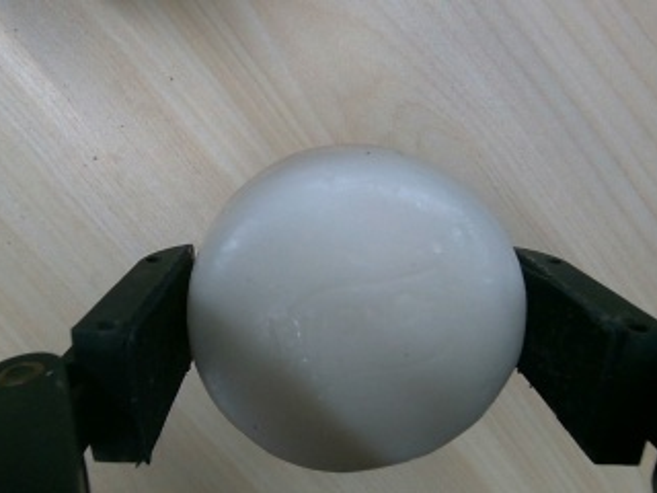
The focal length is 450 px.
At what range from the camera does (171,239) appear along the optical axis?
0.578 ft

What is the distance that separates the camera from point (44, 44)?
0.162m

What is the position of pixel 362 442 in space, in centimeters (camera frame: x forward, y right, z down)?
(7.6, 0.6, 3.3)

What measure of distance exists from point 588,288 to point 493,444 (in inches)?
5.72

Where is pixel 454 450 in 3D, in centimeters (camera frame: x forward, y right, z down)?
(19.6, 5.5, 8.9)

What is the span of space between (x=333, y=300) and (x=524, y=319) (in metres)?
0.036

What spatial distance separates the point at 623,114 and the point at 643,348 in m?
0.141

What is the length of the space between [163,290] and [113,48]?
130mm

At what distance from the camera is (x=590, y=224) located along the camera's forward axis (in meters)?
0.180

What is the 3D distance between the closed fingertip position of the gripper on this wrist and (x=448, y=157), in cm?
8.5

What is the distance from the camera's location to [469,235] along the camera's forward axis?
7.3 cm

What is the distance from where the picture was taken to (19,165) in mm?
169

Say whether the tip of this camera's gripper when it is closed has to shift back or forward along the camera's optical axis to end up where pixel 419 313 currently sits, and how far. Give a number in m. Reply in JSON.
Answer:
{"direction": "back", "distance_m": 0.041}

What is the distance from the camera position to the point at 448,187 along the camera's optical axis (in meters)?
0.076

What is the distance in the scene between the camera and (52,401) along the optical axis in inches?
2.20

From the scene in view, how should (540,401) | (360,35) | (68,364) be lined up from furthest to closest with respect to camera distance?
(540,401), (360,35), (68,364)

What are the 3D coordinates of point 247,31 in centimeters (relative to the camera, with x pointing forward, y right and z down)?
(16.3, -3.0, -7.9)

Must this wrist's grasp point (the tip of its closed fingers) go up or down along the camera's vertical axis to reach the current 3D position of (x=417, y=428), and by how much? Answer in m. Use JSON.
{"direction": "down", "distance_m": 0.024}

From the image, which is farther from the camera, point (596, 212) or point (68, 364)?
point (596, 212)

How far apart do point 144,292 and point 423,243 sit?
1.84 inches

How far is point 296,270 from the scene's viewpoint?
0.070 meters

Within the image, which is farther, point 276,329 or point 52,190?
point 52,190

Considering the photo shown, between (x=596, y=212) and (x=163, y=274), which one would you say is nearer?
(x=163, y=274)

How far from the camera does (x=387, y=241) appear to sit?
0.231 feet

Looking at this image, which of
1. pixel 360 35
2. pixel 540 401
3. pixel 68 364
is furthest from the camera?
pixel 540 401

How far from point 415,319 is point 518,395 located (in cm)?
14.8

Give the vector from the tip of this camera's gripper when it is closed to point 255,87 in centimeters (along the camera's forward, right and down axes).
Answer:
(5.4, -3.1, -6.6)
